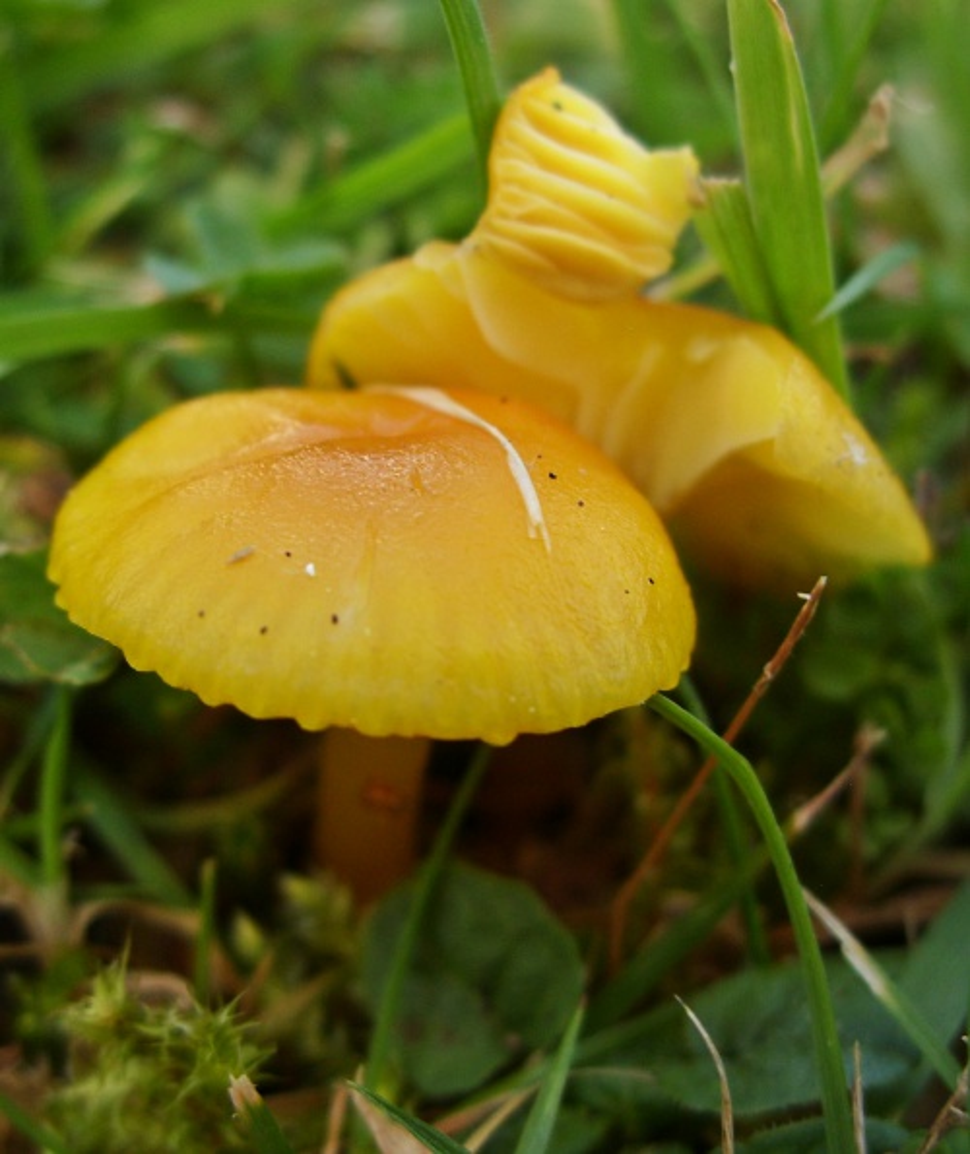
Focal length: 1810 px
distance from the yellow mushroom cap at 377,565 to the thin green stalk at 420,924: 1.2 in
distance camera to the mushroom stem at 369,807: 4.8 in
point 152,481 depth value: 4.2 in
